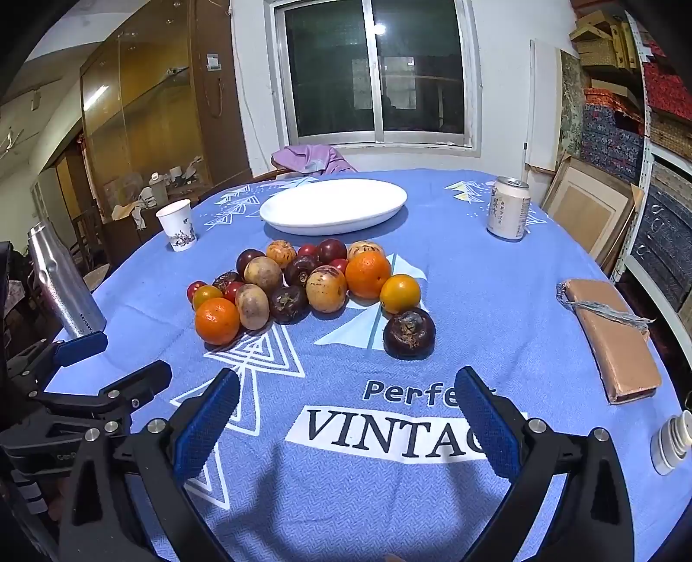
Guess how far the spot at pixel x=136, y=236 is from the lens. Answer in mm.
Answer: Its depth is about 1204mm.
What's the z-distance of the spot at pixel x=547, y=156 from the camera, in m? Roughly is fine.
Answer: It's roughly 1.06m from the lens.
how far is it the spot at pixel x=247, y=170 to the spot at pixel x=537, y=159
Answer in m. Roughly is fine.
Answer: My estimate is 1.76m.
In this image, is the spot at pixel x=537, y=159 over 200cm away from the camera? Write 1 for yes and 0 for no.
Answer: 0
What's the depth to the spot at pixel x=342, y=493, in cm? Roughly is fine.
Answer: Around 13cm.
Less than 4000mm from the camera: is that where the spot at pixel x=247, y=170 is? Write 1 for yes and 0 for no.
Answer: 1
